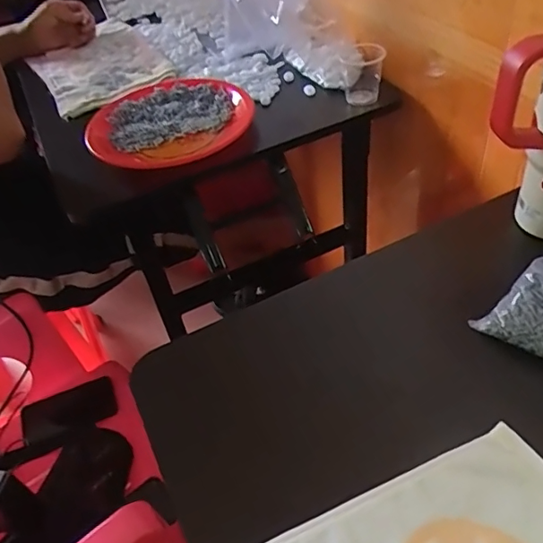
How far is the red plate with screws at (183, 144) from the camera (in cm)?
75.2
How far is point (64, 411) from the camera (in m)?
0.96
